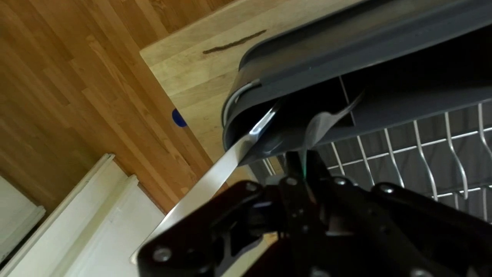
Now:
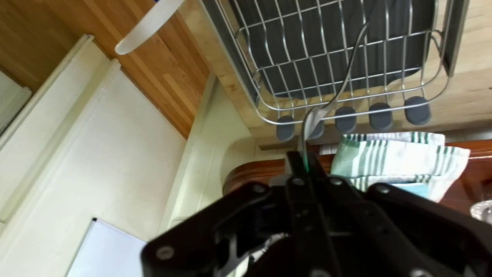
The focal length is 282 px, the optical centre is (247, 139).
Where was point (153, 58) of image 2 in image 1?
[171, 172]
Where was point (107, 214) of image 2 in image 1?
out of view
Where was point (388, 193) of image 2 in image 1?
on the gripper
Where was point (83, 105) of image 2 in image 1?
[94, 229]
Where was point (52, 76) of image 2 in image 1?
[67, 199]
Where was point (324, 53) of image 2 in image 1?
hidden
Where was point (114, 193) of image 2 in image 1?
out of view
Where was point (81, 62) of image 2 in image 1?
[98, 182]
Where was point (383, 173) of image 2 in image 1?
out of view
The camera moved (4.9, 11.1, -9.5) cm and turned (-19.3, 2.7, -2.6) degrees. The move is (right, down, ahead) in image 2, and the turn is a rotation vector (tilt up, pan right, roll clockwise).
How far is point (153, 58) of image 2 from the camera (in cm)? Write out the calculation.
In image 1: (171, 172)
Lens distortion: small
Without the rotation = (171, 172) rotated by (19.3, -2.7, 2.6) degrees = (155, 72)
Parallax in y = 72 - 58 = 14 px
Pixels from centre = 72 - 139 = -67 px
Depth = (focal length · move down - pixels from centre · move ahead) / parallax = (282 · 11.1 - (-67) · (-9.5)) / 14 = (3130.2 - 636.5) / 14 = 2493.7 / 14 = 178.1 cm
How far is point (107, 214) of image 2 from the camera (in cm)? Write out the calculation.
In image 1: out of view, so can't triangulate
Depth by eye ≈ 159.9 cm
